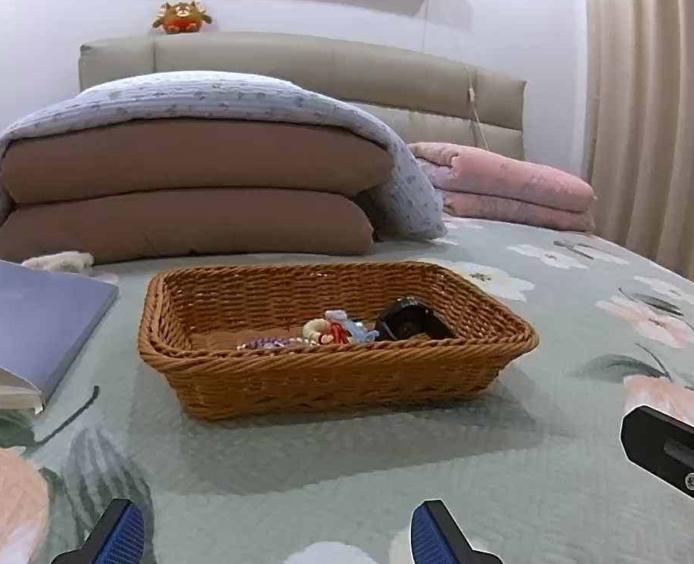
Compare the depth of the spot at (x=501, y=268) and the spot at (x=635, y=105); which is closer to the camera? Going with the spot at (x=501, y=268).
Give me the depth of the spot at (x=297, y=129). 0.750 m, roughly.
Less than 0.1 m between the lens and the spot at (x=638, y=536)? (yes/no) no
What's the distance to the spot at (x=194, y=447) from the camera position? Roughly 0.273 m.
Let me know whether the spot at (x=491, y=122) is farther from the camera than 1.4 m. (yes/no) yes
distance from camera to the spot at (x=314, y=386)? Depth: 0.302 m.
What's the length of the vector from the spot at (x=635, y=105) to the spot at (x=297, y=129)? ~1.938 m
